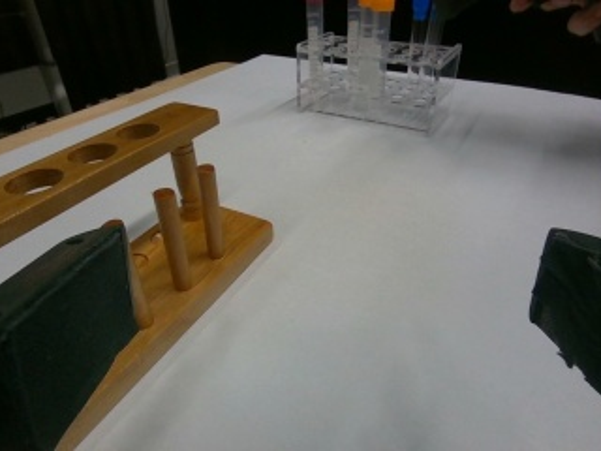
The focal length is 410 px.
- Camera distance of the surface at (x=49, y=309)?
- About 2.4in.
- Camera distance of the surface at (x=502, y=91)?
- About 20.9in.
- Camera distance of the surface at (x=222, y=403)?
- About 7.0in.
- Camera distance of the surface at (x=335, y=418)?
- About 6.8in.
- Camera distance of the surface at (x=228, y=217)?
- About 10.6in.
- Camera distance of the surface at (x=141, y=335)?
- About 7.4in.
